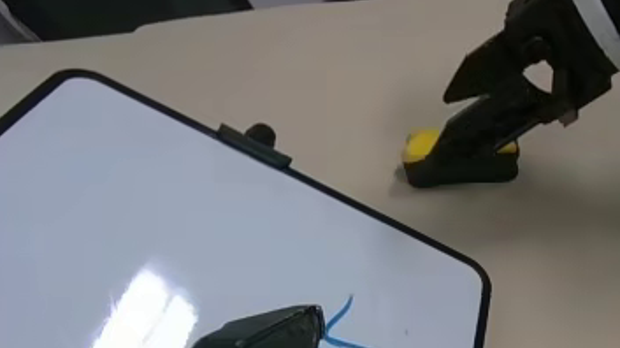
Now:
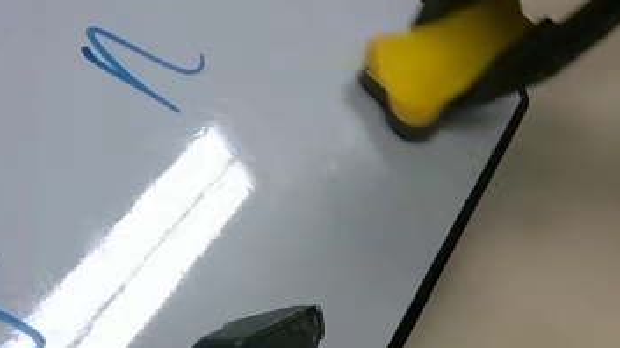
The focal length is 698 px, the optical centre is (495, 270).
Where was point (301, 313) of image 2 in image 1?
on the gripper
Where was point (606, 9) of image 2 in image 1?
moved
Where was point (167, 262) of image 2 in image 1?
out of view
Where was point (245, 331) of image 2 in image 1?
on the gripper
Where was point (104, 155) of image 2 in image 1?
out of view
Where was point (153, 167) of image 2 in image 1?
out of view
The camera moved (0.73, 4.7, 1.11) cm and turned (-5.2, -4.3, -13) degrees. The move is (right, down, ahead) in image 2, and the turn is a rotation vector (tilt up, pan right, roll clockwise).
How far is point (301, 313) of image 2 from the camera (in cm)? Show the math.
In image 1: it moves with the camera, so can't triangulate
Depth ≈ 9.7 cm
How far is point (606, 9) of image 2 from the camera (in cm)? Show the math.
In image 1: it moved, so can't triangulate
Depth ≈ 22.8 cm
